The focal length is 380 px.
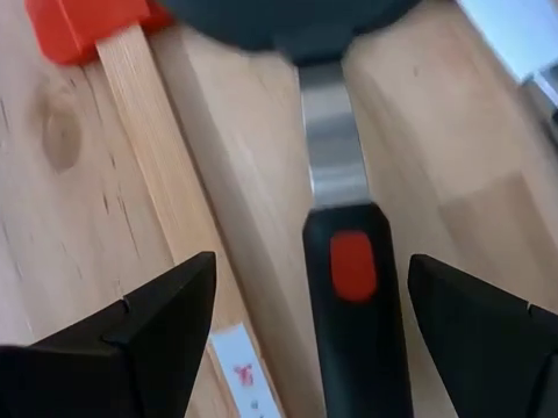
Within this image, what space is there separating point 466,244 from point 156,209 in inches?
4.24

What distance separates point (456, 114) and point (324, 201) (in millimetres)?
58

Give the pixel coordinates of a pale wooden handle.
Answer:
(157, 174)

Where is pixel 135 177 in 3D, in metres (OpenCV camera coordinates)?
(-0.054, -0.012, 0.142)

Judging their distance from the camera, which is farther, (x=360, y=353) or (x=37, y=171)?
(x=37, y=171)

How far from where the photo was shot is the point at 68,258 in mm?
140

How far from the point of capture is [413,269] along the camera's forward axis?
4.07 inches

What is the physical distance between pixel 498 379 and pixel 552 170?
0.284 feet

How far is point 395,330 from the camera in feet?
0.35

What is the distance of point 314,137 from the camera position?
127mm

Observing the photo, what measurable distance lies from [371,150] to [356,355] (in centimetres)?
6.9

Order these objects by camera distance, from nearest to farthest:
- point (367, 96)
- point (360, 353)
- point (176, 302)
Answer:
point (176, 302) → point (360, 353) → point (367, 96)

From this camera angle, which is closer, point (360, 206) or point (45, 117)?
point (360, 206)

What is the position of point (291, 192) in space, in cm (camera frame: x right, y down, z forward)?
(0.4, -0.6, 13.4)

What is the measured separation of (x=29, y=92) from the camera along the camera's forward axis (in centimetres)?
15.4

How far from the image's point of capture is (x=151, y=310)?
0.232 ft

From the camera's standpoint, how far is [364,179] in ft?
0.39

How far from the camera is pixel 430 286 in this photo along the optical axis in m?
0.09
